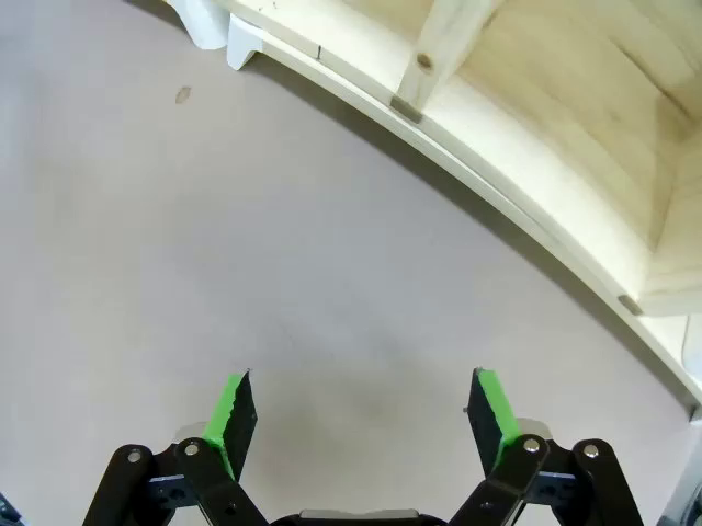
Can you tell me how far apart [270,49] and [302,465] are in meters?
0.270

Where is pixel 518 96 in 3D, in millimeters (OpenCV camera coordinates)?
(103, -108, 214)

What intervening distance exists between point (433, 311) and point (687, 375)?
0.225 meters

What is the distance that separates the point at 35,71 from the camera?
0.816 ft

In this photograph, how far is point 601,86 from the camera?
0.228m

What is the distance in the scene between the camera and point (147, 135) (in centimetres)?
25.3

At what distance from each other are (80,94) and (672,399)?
596mm

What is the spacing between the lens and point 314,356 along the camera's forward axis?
0.807 ft

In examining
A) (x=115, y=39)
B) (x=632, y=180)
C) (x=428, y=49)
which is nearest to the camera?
(x=428, y=49)

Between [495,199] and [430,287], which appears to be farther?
[430,287]

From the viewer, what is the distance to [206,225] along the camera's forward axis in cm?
25.0

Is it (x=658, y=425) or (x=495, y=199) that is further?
(x=658, y=425)

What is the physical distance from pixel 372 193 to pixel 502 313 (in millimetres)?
124

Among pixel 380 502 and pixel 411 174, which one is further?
pixel 411 174

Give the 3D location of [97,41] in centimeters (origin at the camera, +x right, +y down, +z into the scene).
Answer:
(-22.8, -20.7, 26.0)

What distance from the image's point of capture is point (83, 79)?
253 millimetres

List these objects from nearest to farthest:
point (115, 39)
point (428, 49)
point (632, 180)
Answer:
point (428, 49), point (632, 180), point (115, 39)

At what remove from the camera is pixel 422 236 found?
266mm

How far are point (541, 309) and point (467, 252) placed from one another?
0.072m

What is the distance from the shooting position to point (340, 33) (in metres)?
0.208

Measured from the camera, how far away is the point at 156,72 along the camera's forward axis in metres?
0.261

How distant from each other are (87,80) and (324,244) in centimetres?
25.0

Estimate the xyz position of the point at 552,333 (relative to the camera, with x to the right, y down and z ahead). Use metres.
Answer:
(0.149, 0.046, 0.268)
